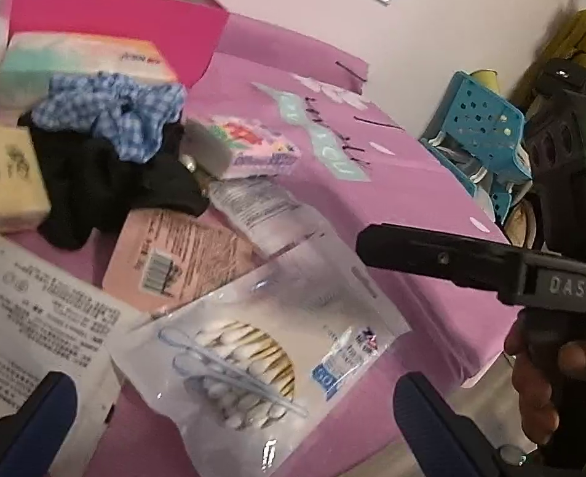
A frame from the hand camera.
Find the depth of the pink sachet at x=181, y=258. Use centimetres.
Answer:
~17.9 centimetres
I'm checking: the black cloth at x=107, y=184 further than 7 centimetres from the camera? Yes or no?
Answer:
yes
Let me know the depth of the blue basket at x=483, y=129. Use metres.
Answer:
~0.835 metres
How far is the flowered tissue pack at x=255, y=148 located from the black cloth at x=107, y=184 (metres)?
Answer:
~0.104 metres
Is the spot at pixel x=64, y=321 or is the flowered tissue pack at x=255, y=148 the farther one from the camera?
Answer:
the flowered tissue pack at x=255, y=148
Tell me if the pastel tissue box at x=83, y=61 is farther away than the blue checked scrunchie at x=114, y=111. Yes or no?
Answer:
yes
